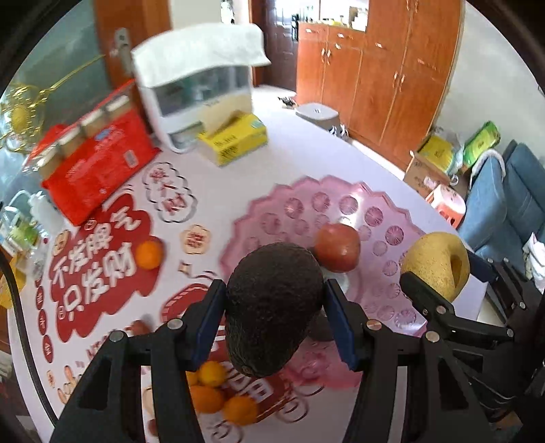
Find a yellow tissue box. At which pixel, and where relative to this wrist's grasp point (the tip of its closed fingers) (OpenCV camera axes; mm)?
(235, 139), offset (-72, -221, 264)

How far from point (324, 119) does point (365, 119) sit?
0.638m

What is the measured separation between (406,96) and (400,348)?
1.731 metres

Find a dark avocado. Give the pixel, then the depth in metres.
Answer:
(272, 307), 0.096 metres

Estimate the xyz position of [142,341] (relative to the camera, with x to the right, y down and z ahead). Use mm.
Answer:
(-54, 46, 67)

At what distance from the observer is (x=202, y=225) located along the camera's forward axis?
0.339 meters

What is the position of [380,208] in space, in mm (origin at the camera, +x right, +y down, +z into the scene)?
(164, -34, 282)

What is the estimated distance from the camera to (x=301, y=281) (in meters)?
0.104

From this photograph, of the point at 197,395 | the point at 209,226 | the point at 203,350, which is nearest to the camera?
the point at 203,350

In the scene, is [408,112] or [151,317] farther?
[408,112]

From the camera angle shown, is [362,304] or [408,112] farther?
[408,112]

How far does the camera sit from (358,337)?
6.9 centimetres

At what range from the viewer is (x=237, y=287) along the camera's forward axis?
10.1 cm

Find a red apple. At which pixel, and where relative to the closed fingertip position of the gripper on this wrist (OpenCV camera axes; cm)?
[337,247], offset (8.1, -1.5, 11.7)

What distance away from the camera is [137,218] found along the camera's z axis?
351 millimetres

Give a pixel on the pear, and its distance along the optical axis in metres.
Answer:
[437, 261], 0.117 metres

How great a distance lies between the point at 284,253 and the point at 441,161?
5.272ft

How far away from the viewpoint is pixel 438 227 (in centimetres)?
33.0

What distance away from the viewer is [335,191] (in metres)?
0.301

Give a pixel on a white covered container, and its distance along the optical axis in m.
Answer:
[201,95], 0.379 m

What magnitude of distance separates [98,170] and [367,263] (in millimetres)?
552

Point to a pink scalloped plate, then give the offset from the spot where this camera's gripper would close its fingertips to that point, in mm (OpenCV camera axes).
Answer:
(371, 204), offset (150, -74, 158)

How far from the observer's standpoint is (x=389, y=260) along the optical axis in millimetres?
266
